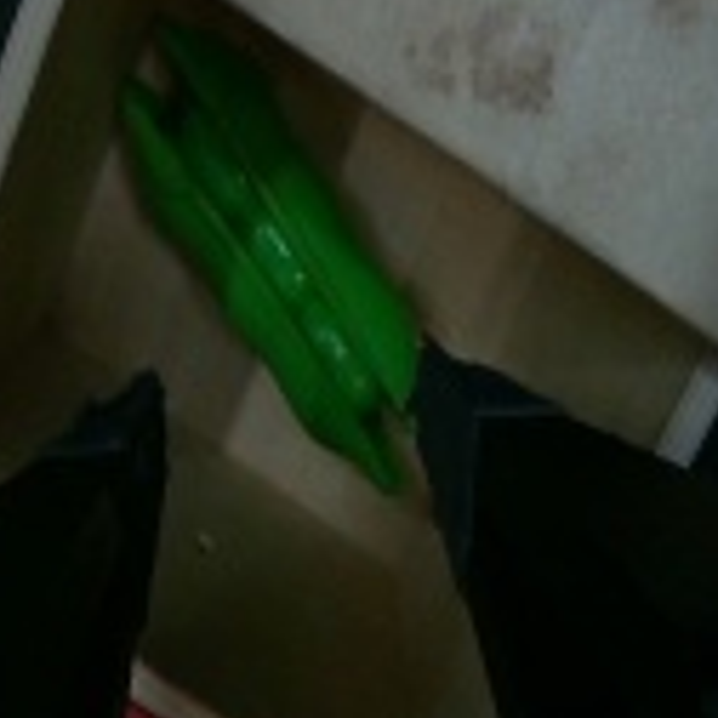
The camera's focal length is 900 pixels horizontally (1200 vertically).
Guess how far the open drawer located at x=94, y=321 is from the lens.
It's about 22.9 cm away.
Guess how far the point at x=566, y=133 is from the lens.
It's about 12.7 cm away.
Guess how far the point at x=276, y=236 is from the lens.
It's about 20.0 cm away.
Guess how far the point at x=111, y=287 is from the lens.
It's about 22.8 cm away.
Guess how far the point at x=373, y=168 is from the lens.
It's about 23.1 cm away.
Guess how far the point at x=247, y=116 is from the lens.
It's about 19.5 cm away.
